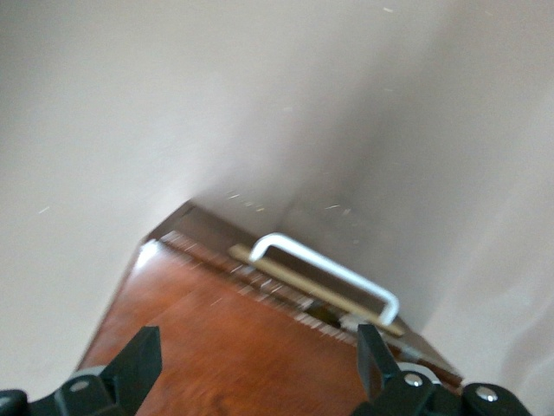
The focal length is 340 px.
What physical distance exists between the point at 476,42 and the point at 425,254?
1.025 feet

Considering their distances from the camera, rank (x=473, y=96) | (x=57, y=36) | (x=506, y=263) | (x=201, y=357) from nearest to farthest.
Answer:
(x=201, y=357) < (x=57, y=36) < (x=473, y=96) < (x=506, y=263)

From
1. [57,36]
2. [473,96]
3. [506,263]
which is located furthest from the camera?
[506,263]

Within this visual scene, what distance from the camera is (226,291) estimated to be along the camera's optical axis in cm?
27.5

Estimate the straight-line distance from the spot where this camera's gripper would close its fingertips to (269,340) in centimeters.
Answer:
13.1

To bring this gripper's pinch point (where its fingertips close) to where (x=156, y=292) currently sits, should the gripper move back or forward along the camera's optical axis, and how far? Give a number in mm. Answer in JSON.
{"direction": "forward", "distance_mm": 106}

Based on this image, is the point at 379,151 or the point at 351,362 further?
the point at 379,151

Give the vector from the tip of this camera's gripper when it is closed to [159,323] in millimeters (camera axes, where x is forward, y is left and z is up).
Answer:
(111, 89, -30)

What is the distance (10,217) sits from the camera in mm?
446

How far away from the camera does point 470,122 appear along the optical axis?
0.489 metres

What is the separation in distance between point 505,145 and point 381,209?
0.700 ft

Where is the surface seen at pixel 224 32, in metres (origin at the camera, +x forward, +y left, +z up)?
(0.432, 0.071, 0.232)

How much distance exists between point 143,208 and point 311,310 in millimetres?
288

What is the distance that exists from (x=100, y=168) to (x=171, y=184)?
0.095 meters

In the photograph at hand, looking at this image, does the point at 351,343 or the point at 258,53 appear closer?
the point at 351,343

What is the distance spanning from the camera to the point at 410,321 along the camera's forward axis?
0.538 metres

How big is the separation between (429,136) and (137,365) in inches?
18.93

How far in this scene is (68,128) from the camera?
1.424ft

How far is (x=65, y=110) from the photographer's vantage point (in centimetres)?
43.0

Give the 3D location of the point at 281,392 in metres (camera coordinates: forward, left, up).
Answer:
(0.297, -0.002, -0.161)

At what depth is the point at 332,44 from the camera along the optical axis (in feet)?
1.473

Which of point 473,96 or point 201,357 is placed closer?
point 201,357

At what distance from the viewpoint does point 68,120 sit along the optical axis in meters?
0.432

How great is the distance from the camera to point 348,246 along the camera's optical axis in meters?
0.503

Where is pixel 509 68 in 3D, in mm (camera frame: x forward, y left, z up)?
(480, -332, 206)

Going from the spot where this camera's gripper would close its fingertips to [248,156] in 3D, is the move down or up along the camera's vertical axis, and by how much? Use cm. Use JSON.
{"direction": "up", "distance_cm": 13.9}

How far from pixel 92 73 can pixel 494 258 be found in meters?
0.646
